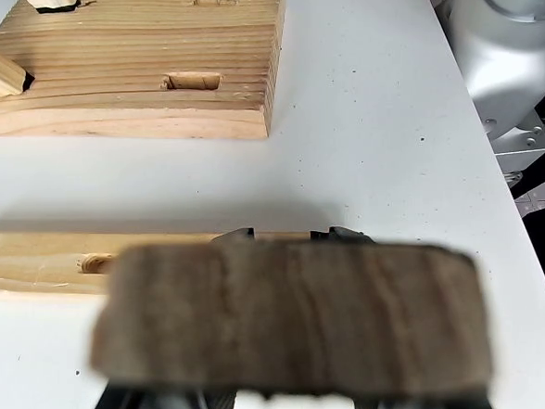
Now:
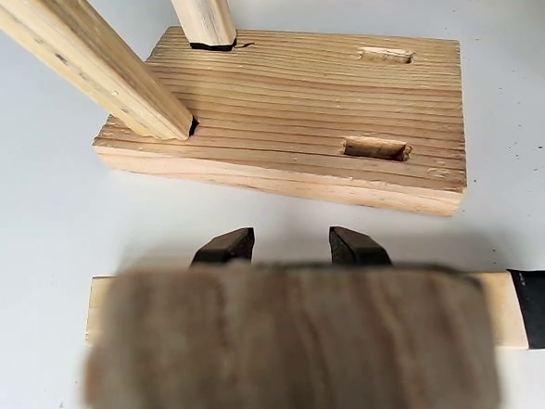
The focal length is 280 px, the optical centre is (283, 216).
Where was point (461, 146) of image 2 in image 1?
[264, 72]
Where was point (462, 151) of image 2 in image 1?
[265, 76]
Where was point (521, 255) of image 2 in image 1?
[321, 161]
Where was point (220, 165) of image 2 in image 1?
[52, 113]
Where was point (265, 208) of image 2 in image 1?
[107, 150]
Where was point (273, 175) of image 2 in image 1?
[102, 116]
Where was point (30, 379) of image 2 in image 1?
out of view
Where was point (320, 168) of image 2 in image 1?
[140, 103]
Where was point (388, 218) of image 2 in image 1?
[216, 145]
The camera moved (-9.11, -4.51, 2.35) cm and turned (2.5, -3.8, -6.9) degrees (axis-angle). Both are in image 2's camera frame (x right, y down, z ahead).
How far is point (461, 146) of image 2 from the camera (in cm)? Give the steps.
In image 1: (264, 72)
Lens distortion: small
With the camera's turn undone = (264, 72) rotated by (-2.5, 3.8, 6.9) degrees = (299, 87)
Disparity in x = 299 - 461 = -162 px
Pixels from centre = 299 - 283 = 16 px
Depth = (focal length * move right - pixels from centre * move ahead) / disparity = (280 * (-9.11) - 16 * 2.35) / (-162) = (-2550.8 - 37.6) / (-162) = -2588.4 / (-162) = 16.0 cm
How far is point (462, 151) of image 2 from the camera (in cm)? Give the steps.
In image 1: (265, 76)
Lens distortion: small
With the camera's turn undone = (265, 76) rotated by (-2.5, 3.8, 6.9) degrees = (300, 91)
Disparity in x = 300 - 462 = -162 px
Pixels from centre = 300 - 283 = 17 px
Depth = (focal length * move right - pixels from centre * move ahead) / disparity = (280 * (-9.11) - 17 * 2.35) / (-162) = (-2550.8 - 39.95) / (-162) = -2590.75 / (-162) = 16.0 cm
